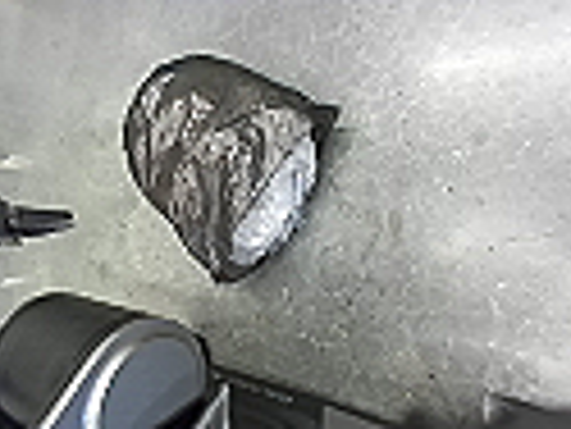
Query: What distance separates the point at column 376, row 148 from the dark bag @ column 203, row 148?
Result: Roughly 26.5 cm in a straight line.
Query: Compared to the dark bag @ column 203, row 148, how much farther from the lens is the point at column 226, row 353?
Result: Just about 21.4 cm.
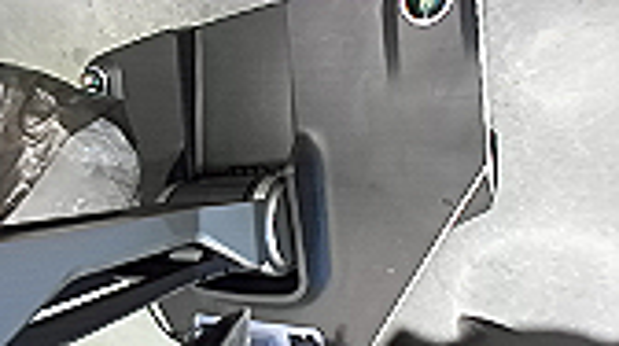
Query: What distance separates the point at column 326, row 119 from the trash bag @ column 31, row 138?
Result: Roughly 30.4 cm in a straight line.
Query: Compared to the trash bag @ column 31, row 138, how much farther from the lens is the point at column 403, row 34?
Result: Just about 7.8 cm.
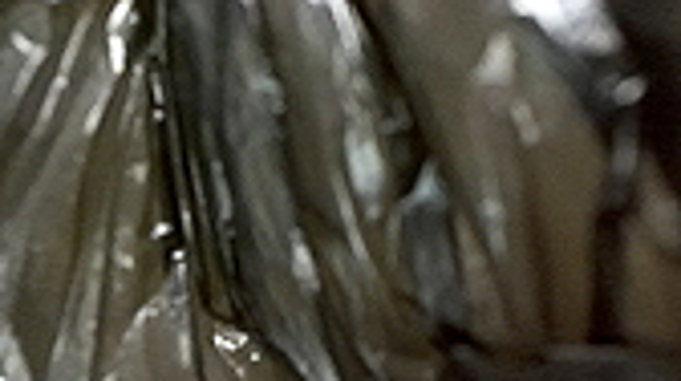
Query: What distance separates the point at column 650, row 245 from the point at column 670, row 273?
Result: Roughly 0.8 cm in a straight line.
